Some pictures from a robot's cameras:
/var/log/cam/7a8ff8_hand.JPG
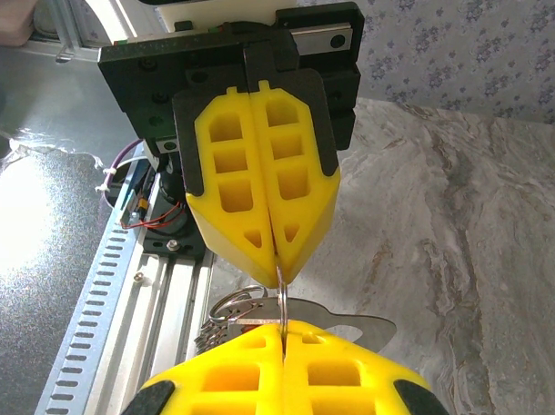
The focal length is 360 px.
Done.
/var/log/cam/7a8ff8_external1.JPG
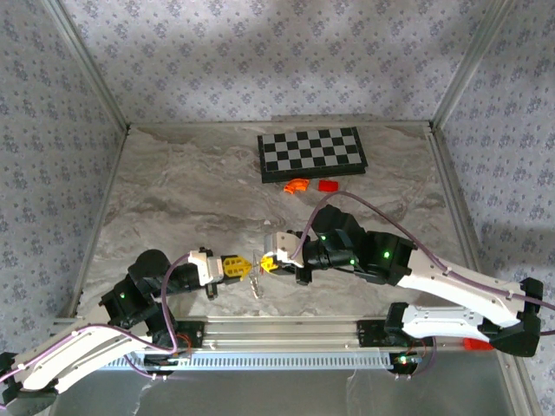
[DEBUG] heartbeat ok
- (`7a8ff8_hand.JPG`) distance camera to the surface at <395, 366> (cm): 6.8
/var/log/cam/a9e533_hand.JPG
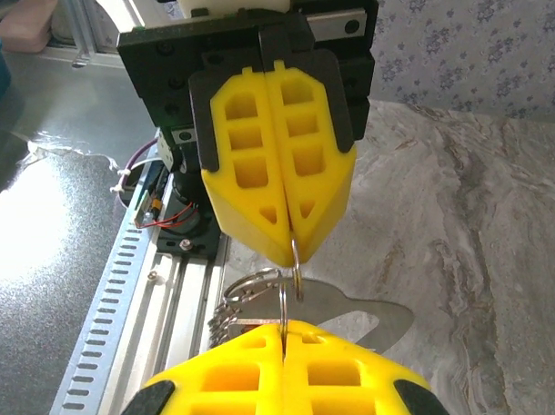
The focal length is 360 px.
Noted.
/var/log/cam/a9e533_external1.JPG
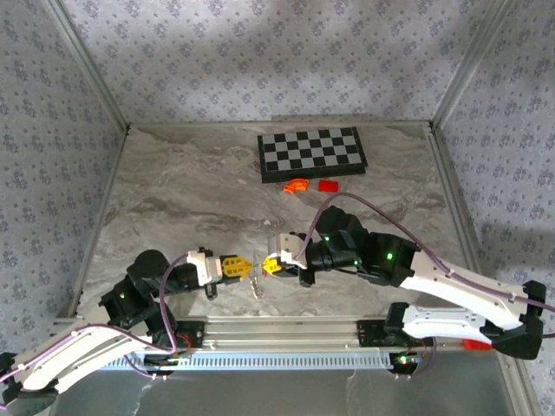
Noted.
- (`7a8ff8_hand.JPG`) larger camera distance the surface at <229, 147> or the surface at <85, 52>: surface at <85, 52>
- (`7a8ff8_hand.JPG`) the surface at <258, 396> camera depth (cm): 6.0
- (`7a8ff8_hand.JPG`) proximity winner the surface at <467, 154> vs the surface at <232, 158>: surface at <232, 158>
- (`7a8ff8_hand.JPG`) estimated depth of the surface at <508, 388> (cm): 36.7
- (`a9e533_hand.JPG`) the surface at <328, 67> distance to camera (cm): 12.3
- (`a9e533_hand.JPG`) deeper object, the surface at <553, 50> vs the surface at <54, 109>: surface at <553, 50>
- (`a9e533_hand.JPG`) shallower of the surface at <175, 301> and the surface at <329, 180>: surface at <329, 180>
